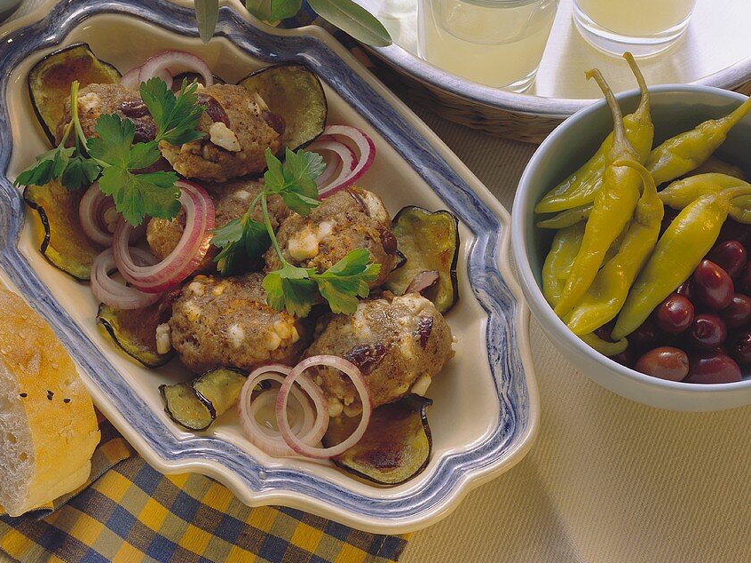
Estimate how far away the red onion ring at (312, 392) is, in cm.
73.2
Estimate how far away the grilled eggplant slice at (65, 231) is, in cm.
77.5
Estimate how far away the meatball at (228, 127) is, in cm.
76.3
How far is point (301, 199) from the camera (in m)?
0.74
